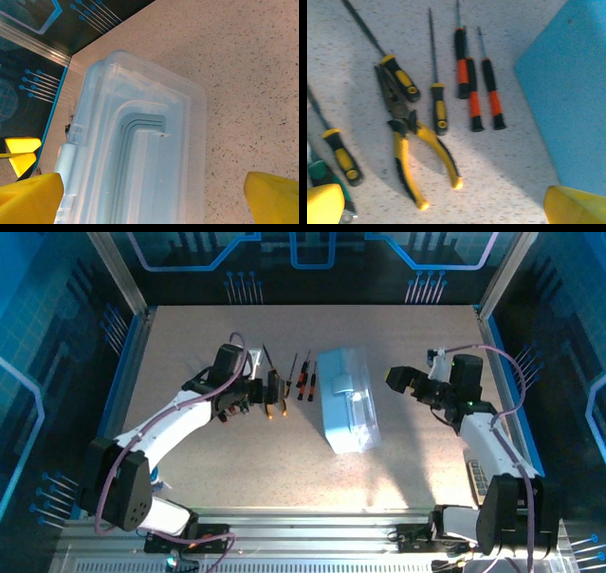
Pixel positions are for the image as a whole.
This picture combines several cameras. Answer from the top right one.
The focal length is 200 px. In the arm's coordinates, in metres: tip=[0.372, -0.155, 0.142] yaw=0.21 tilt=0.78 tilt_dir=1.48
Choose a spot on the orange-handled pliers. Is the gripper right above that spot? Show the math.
Orange-handled pliers: at (401, 151)
Where the gripper would land: (410, 185)
Error right in the picture ≈ -0.011 m
Error up in the picture ≈ 0.034 m
Picture right, in the arm's axes = (cos(yaw), sin(yaw)) = (cos(0.21), sin(0.21)) = (0.978, 0.208)
Picture up, in the arm's axes = (-sin(yaw), cos(yaw)) = (-0.208, 0.978)
Move = error right × picture right + error up × picture up = -0.011 × (0.978, 0.208) + 0.034 × (-0.208, 0.978) = (-0.018, 0.031) m
Goal = tip + move = (0.372, -0.155) + (-0.018, 0.031) = (0.354, -0.124) m
Length of the move = √((-0.018)² + 0.031²) = 0.036 m
Lined up (within 0.02 m)? 0.036 ≥ 0.02, so no
